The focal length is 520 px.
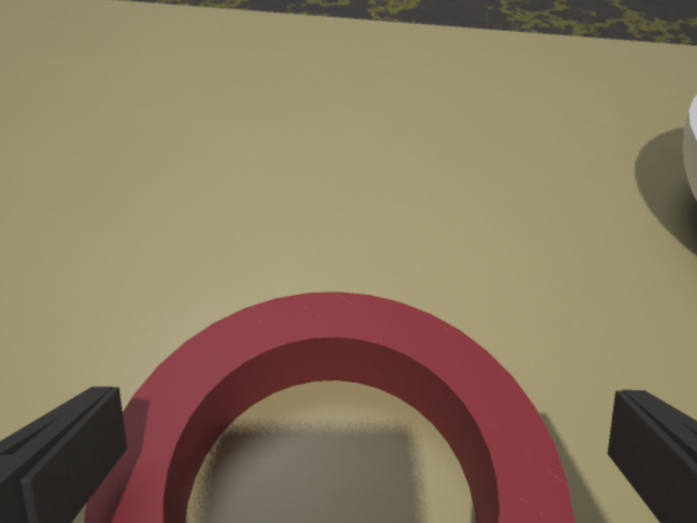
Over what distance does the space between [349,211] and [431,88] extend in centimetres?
11.1

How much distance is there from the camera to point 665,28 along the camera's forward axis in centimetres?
180.3

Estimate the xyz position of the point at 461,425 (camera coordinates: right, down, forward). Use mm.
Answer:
(30, 44, 138)

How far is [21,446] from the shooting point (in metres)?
0.09

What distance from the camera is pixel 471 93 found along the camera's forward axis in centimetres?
28.5

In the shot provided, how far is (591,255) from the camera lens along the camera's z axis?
0.20 metres

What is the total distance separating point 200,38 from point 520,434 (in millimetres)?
292

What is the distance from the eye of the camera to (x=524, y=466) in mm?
123

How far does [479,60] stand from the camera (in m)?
0.31

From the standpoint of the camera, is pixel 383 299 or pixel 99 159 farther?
pixel 99 159

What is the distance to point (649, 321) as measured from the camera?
18.3cm

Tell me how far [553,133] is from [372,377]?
172 mm

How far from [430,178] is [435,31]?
15.2 centimetres

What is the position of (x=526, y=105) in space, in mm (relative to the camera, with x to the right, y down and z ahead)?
(95, -83, 278)

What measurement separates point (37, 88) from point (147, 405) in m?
0.22

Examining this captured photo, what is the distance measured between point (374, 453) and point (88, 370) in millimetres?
92

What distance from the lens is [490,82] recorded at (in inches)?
11.58

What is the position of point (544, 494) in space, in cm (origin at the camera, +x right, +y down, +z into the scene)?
(4.5, 5.3, 11.8)

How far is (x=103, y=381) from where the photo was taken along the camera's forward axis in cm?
16.0
